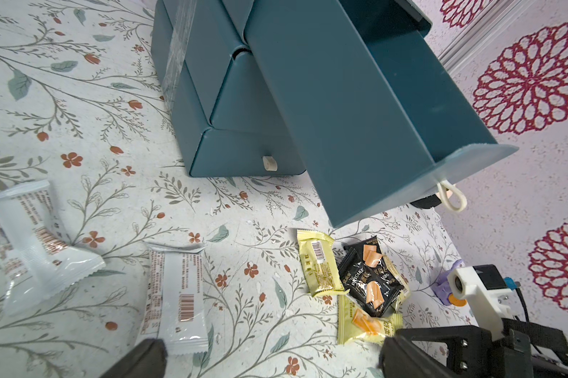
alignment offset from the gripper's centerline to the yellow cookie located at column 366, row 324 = Right 4.0 in, then down 5.8 in
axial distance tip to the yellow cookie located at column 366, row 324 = 5.2 in
